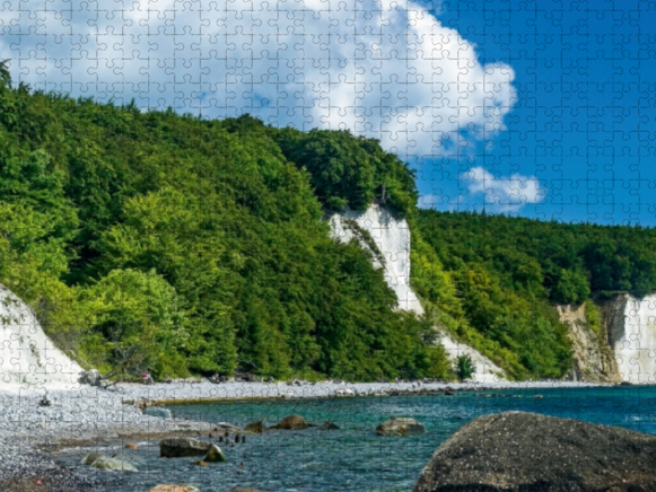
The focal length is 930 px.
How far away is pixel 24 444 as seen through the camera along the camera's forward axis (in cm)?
2205

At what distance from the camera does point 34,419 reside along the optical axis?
2759cm

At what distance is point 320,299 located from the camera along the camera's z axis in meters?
78.7

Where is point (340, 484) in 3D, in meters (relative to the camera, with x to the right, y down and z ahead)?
(0.24, 4.70, 18.11)

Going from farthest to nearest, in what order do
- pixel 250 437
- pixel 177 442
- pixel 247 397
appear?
pixel 247 397, pixel 250 437, pixel 177 442

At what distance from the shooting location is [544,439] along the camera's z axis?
1178cm

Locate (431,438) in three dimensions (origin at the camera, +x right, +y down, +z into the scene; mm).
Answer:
(3273, 6071, 28951)

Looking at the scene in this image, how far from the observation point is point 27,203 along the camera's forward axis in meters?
60.9

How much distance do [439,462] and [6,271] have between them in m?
37.5

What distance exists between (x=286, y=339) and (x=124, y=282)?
19.2m

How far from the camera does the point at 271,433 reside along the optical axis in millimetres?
29455

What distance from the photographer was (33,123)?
233ft

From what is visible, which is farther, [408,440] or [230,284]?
[230,284]

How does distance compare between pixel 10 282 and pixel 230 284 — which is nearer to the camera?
pixel 10 282

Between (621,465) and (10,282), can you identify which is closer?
(621,465)

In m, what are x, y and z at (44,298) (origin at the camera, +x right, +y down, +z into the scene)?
(-14.18, 2.64, 47.03)

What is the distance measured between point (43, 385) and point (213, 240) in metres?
31.2

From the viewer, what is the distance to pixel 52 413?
29.7 metres

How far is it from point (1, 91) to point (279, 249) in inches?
996

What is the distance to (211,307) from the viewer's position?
66374 millimetres

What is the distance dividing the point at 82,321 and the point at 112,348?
4878mm

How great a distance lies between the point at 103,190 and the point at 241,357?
16114mm

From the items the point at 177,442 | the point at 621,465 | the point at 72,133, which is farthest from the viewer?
the point at 72,133
